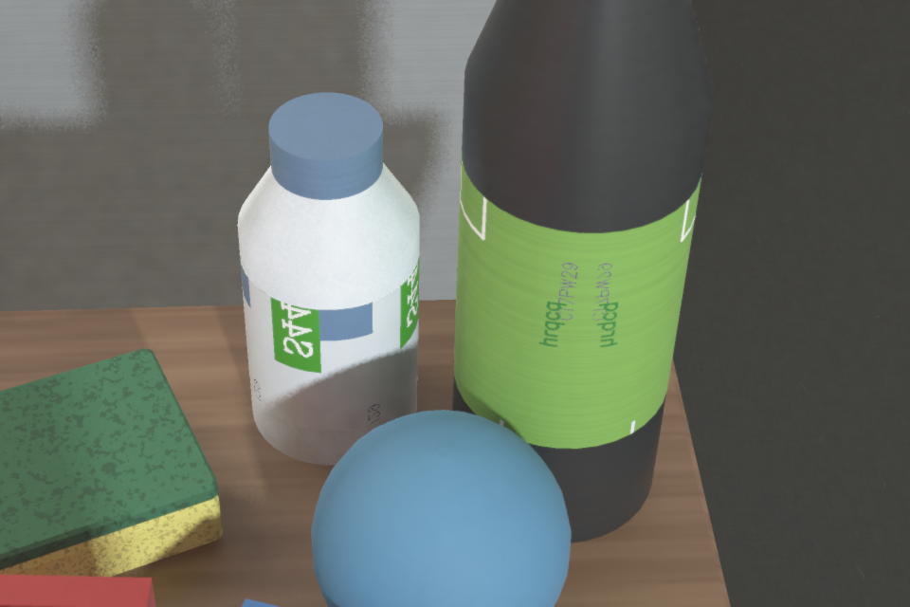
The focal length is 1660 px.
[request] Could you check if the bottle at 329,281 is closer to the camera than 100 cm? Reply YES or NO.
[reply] YES
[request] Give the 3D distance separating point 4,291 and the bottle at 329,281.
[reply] ~55.6 cm
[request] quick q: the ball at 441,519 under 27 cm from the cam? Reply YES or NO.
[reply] NO
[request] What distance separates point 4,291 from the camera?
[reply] ~95.0 cm
